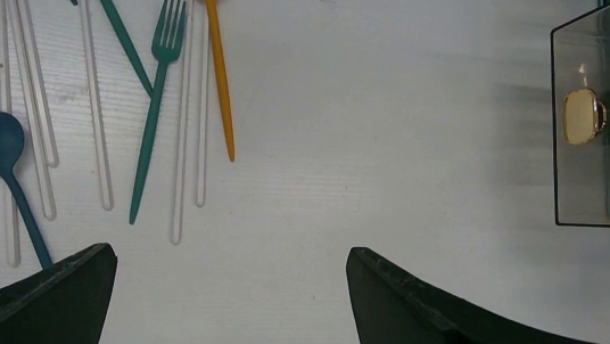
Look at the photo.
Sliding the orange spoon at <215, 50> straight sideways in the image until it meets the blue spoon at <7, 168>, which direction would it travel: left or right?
Left
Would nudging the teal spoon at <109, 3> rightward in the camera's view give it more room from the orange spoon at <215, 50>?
No
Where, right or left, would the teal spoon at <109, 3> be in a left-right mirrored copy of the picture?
Right
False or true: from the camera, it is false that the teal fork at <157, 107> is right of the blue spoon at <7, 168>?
False
